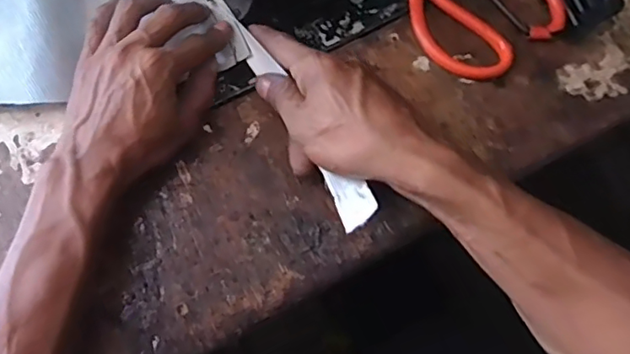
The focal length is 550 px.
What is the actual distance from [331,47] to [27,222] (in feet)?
0.855

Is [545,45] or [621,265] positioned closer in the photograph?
[621,265]

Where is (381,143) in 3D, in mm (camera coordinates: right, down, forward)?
(37, -21, 336)

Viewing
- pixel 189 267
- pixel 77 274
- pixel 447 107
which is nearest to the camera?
pixel 77 274

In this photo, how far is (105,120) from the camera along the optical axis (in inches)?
13.54

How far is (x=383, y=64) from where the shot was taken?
0.440 metres

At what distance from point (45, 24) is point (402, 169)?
28.4 centimetres

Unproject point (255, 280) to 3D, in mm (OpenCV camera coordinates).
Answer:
(-42, 69, 379)

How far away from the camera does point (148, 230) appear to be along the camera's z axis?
1.245 ft

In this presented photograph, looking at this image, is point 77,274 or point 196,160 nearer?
point 77,274

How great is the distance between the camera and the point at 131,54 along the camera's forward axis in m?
0.351

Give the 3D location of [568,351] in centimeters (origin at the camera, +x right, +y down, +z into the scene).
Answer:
(13.4, 9.4, 34.8)

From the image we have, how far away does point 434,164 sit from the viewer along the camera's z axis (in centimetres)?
32.9

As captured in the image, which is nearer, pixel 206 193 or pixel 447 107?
pixel 206 193

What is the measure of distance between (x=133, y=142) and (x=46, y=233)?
7.8 centimetres

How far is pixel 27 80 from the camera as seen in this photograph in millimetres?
378

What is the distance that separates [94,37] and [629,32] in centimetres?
41.4

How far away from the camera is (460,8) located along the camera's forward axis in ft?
1.494

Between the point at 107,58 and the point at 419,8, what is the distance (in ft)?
0.815

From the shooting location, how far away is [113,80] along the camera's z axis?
1.140 feet

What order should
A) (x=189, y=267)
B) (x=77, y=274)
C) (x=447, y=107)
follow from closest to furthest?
(x=77, y=274) → (x=189, y=267) → (x=447, y=107)

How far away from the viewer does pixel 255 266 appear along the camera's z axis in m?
0.382

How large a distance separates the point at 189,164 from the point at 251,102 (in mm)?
68
